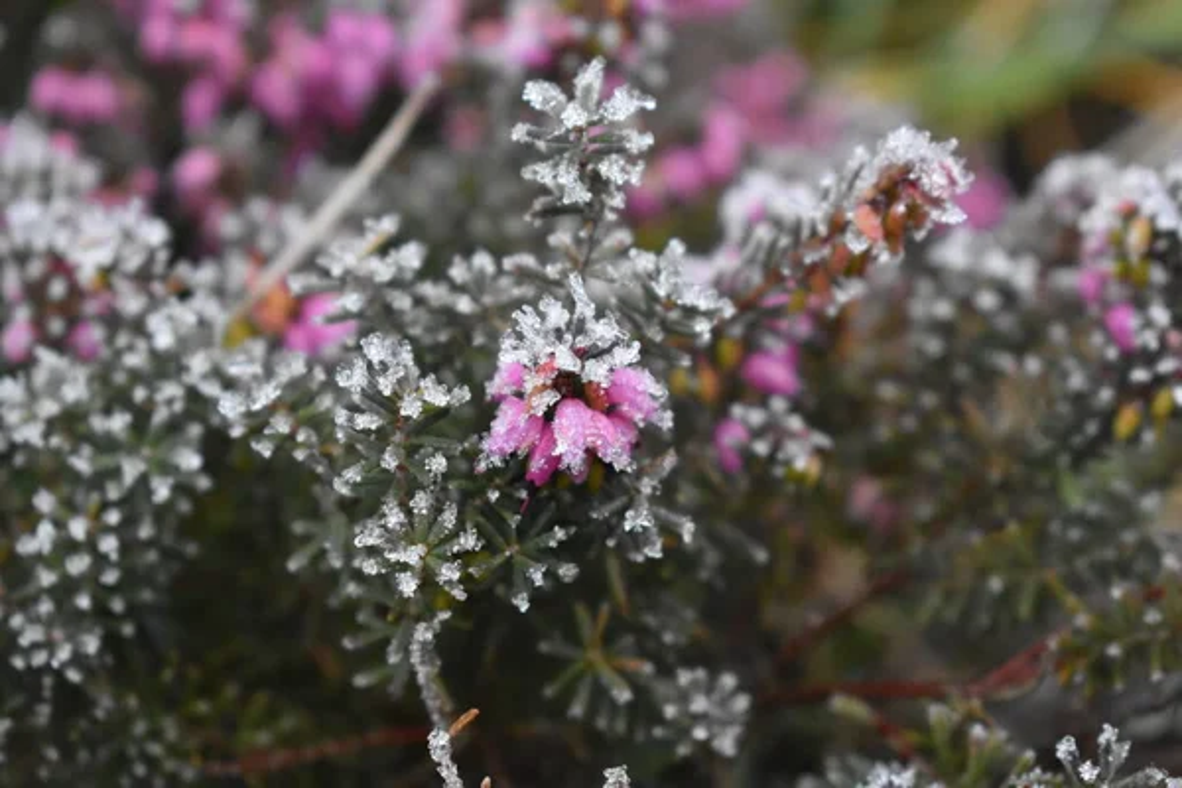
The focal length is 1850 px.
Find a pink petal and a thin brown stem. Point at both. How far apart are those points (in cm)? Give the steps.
Pink petal: pixel (574, 432), depth ≈ 15.0 cm
Thin brown stem: pixel (343, 194), depth ≈ 22.0 cm
Difference in the image plane ≈ 3.9 cm
Depth difference = 22.0 - 15.0 = 7.0 cm
Distance = sqrt(difference in the image plane^2 + depth difference^2) = sqrt(3.9^2 + 7.0^2) = 8.0 cm
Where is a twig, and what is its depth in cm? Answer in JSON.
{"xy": [930, 690], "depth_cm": 18.7}
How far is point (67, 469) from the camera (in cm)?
18.2
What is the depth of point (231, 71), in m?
0.249
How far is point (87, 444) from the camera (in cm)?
18.0
